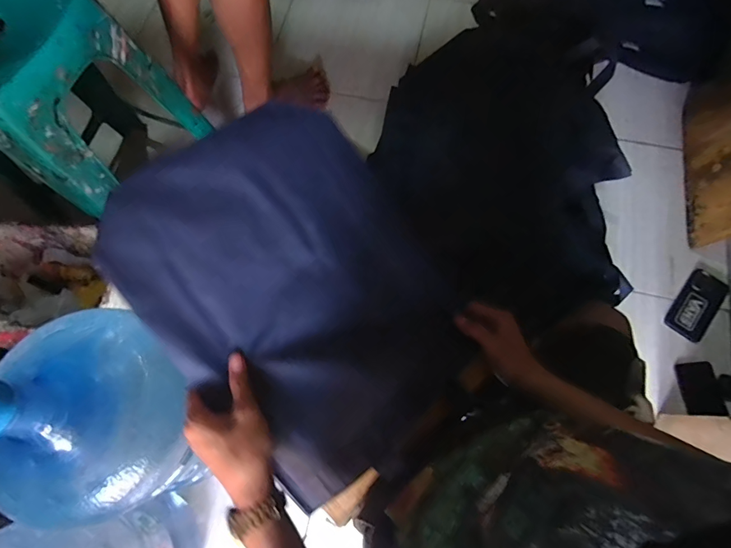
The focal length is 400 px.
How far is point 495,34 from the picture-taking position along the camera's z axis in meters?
0.918

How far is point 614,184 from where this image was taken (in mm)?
936

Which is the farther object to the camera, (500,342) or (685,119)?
(685,119)

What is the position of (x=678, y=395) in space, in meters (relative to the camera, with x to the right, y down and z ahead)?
(0.626, 0.243, 0.793)

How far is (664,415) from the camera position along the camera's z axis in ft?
2.552

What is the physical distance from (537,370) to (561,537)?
9.20 inches

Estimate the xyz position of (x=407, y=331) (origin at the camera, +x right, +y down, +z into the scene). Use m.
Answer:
(0.053, 0.072, 0.493)

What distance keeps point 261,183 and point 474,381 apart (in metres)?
0.347

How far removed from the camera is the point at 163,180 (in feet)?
1.335

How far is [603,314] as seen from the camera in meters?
0.733

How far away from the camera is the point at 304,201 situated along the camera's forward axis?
45.2 cm

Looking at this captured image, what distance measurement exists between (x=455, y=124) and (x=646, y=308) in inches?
23.32

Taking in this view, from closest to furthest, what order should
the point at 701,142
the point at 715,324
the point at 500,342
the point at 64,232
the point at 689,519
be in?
the point at 689,519 → the point at 500,342 → the point at 64,232 → the point at 715,324 → the point at 701,142

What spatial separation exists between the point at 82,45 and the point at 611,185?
1054mm

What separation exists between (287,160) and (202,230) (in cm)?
12.0

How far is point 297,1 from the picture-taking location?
1.183 m

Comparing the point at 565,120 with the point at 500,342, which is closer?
the point at 500,342

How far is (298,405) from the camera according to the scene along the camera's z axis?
1.437ft

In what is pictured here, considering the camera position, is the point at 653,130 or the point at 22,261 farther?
the point at 653,130

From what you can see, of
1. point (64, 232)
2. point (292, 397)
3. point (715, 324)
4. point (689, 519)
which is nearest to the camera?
point (689, 519)

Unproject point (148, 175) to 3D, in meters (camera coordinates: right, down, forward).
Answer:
(-0.222, -0.101, 0.406)

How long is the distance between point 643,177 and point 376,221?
0.816 metres

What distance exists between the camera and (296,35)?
1207 mm
